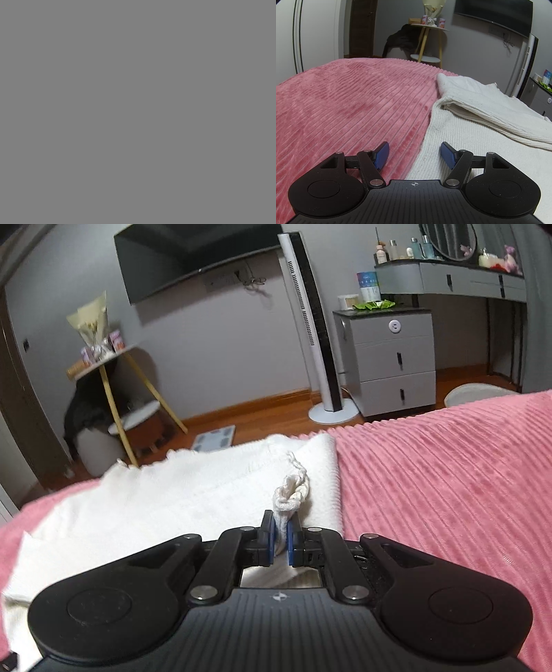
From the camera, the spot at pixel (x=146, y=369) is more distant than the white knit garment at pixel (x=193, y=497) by 1.246 m.
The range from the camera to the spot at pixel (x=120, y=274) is 1.083 m.
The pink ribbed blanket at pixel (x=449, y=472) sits 0.185 m from the camera.
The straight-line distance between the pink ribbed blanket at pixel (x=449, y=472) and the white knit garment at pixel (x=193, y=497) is 0.235 m.
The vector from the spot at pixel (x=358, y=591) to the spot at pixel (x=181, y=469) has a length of 0.270 m.
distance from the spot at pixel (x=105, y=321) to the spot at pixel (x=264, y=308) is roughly 0.944 m
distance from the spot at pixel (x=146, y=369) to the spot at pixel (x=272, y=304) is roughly 0.914 m
